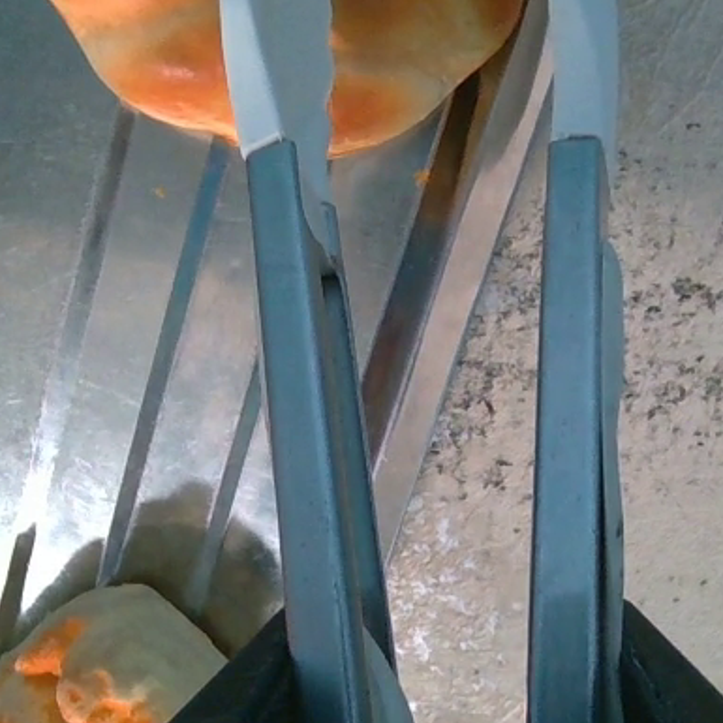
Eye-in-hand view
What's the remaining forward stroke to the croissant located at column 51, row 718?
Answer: 3.6 centimeters.
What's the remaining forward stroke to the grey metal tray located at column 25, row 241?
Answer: 9.3 centimeters.
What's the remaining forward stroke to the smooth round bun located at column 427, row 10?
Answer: 8.9 centimeters.
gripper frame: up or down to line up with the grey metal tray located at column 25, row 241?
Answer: Up.
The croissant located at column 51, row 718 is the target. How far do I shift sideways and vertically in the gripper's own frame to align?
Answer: Left by 8.7 centimeters; down by 6.4 centimeters.
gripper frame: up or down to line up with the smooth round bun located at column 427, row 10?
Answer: Up.
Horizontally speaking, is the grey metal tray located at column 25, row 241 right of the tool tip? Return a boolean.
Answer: False
